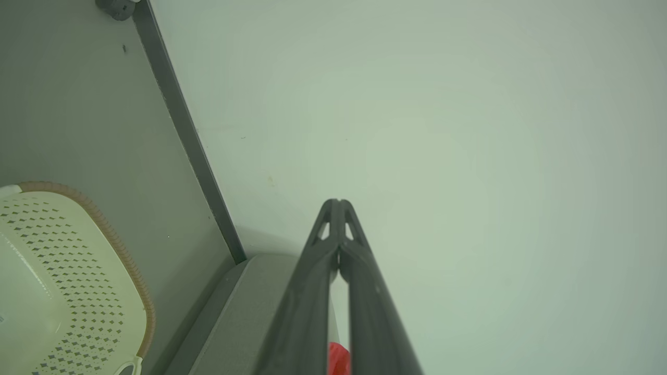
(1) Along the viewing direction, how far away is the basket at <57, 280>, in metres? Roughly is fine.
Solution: 0.36 m.
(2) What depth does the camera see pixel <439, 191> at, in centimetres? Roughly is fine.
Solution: 66 cm.
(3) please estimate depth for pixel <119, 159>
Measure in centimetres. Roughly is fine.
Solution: 49 cm.
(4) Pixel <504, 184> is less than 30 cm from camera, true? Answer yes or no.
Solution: No.
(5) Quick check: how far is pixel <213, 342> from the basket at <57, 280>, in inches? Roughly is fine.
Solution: 13 in.
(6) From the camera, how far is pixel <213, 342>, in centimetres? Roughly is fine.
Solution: 57 cm.
